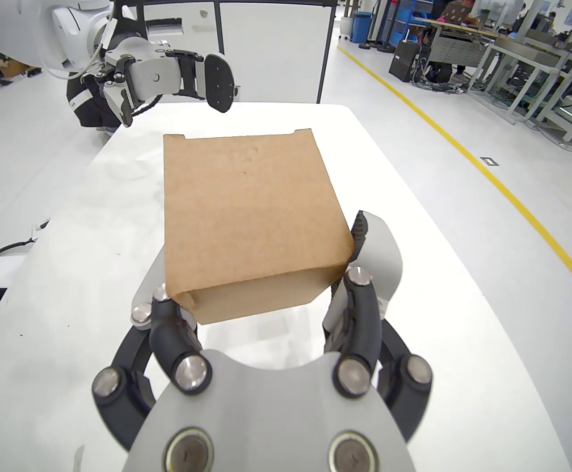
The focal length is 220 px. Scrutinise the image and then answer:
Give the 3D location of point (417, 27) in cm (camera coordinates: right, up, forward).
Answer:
(245.6, 342.5, 326.6)

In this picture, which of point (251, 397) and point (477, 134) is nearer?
point (251, 397)

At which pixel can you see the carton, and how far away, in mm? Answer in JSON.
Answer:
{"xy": [248, 206], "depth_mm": 94}

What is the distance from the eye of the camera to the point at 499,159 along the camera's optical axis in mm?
1734

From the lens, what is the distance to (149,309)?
0.08 meters

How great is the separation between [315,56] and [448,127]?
2166mm

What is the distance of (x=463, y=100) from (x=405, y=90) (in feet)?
2.78

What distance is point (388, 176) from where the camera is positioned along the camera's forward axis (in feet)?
1.32

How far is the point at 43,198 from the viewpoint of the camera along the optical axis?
4.207 ft

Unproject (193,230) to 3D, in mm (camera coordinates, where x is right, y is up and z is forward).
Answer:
(-32, -1, 86)

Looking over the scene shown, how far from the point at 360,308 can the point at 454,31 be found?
434.3 cm

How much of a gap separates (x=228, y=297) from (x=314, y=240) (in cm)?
4.3

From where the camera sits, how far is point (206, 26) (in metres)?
0.67

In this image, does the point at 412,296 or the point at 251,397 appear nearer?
the point at 251,397

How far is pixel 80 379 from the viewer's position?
192 mm

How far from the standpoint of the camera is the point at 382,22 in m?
3.75

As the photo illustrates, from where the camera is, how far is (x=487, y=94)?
2.78 m

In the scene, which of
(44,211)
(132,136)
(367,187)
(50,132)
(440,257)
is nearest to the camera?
(440,257)
